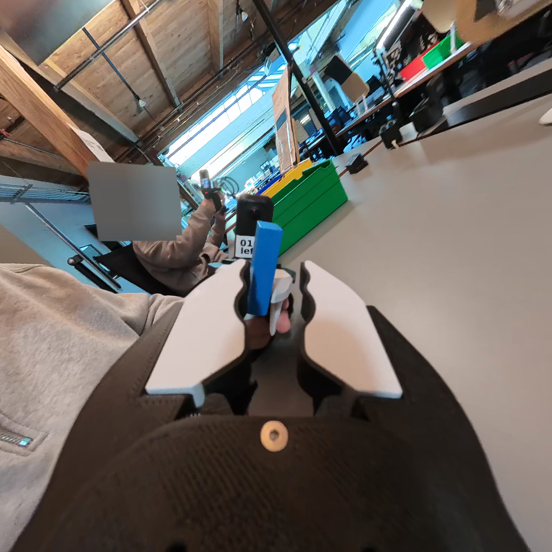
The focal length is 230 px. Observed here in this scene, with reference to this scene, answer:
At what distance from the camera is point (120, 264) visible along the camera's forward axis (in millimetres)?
1128

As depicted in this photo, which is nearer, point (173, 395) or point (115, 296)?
point (173, 395)

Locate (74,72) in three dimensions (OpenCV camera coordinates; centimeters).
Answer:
(-234.8, -236.4, 269.2)

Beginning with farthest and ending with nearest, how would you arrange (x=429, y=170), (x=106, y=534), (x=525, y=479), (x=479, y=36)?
1. (x=429, y=170)
2. (x=479, y=36)
3. (x=525, y=479)
4. (x=106, y=534)

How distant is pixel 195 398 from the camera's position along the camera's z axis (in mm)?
63

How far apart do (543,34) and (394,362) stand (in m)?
2.04

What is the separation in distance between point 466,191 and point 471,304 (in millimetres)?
190

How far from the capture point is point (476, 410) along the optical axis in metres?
0.13

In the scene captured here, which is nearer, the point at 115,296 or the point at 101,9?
the point at 115,296

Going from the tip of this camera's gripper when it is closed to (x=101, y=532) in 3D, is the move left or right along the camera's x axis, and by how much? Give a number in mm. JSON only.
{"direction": "left", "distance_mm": 28}

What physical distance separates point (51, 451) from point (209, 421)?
0.793 ft

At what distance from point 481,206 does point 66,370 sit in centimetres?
46.9

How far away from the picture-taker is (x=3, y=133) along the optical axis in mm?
2684

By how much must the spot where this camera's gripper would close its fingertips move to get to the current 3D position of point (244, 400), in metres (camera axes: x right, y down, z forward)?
(-0.033, 0.142, 0.104)

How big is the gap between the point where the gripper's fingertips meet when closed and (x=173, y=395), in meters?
0.10

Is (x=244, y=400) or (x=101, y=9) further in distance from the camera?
(x=101, y=9)

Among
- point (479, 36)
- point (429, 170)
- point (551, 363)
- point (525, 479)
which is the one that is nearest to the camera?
point (525, 479)

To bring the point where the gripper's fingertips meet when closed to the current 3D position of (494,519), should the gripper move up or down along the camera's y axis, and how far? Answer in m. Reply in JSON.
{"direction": "down", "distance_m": 0.052}

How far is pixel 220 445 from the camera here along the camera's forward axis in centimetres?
4.9

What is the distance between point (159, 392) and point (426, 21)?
3.49 m

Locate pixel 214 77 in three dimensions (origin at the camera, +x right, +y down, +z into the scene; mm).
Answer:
(-1298, -4224, 4920)

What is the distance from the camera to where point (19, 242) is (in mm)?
3170

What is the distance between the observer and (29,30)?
153.3 centimetres

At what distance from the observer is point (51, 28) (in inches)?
61.16

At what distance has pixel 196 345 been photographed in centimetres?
7.5

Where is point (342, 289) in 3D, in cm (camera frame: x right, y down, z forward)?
(3.0, 0.6, 10.3)

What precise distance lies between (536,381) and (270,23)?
1.95 meters
